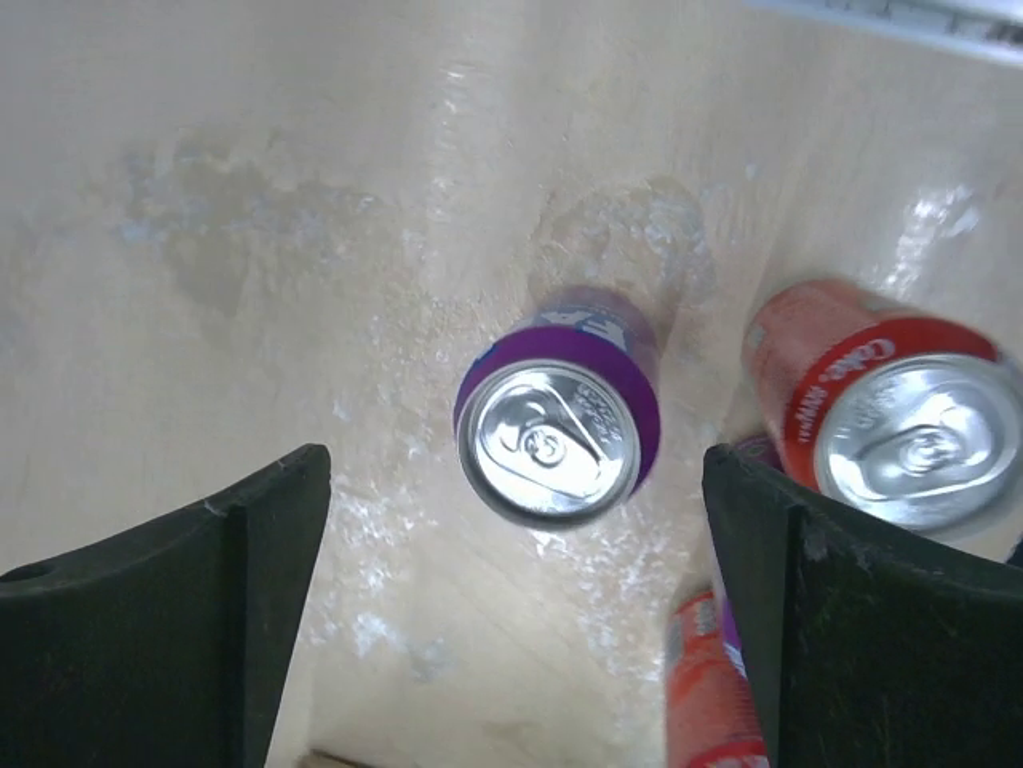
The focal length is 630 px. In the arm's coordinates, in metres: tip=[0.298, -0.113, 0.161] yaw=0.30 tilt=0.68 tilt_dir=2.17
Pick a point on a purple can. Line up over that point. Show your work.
Purple can: at (557, 424)
Where the gripper would land: (545, 419)
Gap right in the image ≈ 0.004 m
Gap up in the image ≈ -0.001 m
Image right, in the arm's axes = (cos(yaw), sin(yaw)) = (cos(0.30), sin(0.30)) = (0.955, 0.296)
Image up, in the arm's axes = (-sin(yaw), cos(yaw)) = (-0.296, 0.955)
Move = gap right * image right + gap up * image up = 0.004 * (0.955, 0.296) + (-0.001) * (-0.296, 0.955) = (0.004, 0.000) m
Target = tip + move = (0.298, -0.113) + (0.004, 0.000) = (0.302, -0.113) m
Distance to move = sqrt(0.004^2 + 0.000^2) = 0.004 m
Lined up to begin with (within 0.02 m)? 0.004 < 0.02, so yes
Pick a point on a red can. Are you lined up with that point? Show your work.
Red can: at (895, 420)
Where the gripper would land: (545, 419)
Gap right in the image ≈ 0.092 m
Gap up in the image ≈ 0.006 m
Image right, in the arm's axes = (cos(yaw), sin(yaw)) = (cos(0.30), sin(0.30)) = (0.955, 0.296)
Image up, in the arm's axes = (-sin(yaw), cos(yaw)) = (-0.296, 0.955)
Move = gap right * image right + gap up * image up = 0.092 * (0.955, 0.296) + 0.006 * (-0.296, 0.955) = (0.086, 0.033) m
Target = tip + move = (0.298, -0.113) + (0.086, 0.033) = (0.384, -0.080) m
Distance to move = sqrt(0.086^2 + 0.033^2) = 0.092 m
Lined up (within 0.02 m)? 0.092 >= 0.02, so no
